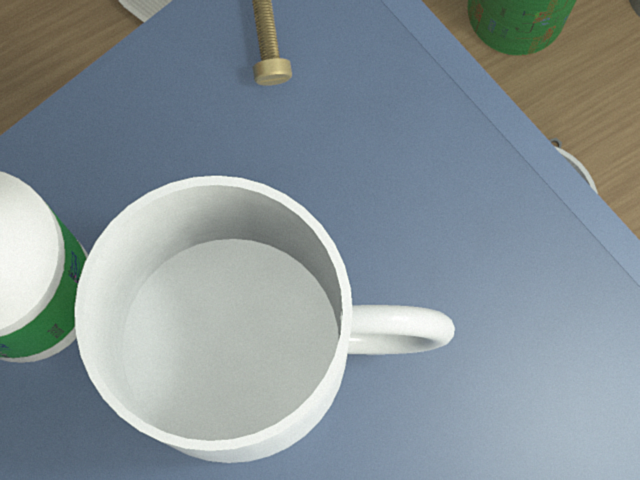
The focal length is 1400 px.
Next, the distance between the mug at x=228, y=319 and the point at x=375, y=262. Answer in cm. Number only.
6.2

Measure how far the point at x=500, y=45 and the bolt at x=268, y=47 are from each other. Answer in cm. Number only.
49.7

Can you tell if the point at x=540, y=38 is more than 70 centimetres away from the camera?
Yes

